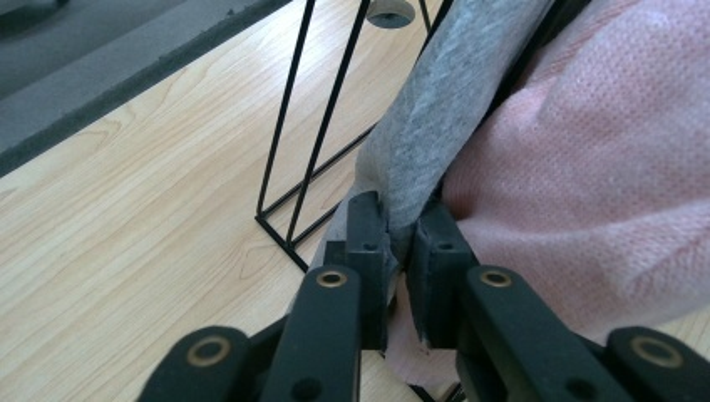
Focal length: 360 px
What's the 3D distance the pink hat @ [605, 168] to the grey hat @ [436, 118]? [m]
approx. 0.04 metres
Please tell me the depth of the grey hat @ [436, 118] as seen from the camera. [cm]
approx. 8 centimetres
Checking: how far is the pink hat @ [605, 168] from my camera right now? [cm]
approx. 8 centimetres
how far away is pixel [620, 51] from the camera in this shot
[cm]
approx. 8 centimetres
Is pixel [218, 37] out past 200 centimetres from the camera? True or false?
false
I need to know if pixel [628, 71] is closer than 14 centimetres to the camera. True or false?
true
